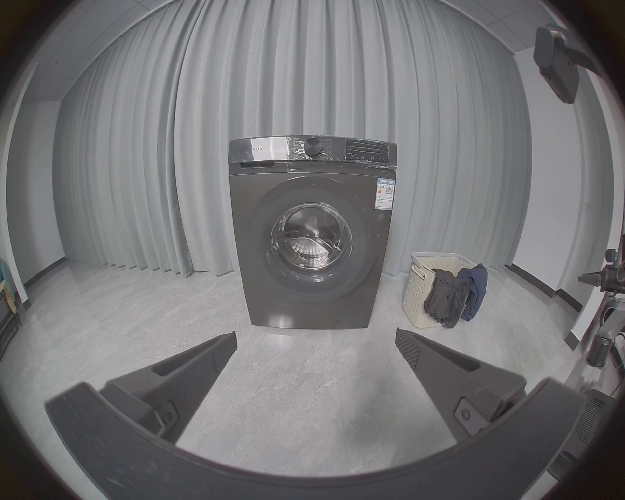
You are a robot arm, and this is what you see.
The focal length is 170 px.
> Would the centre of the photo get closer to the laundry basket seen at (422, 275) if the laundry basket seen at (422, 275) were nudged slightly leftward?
Yes
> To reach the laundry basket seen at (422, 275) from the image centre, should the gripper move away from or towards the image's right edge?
Towards
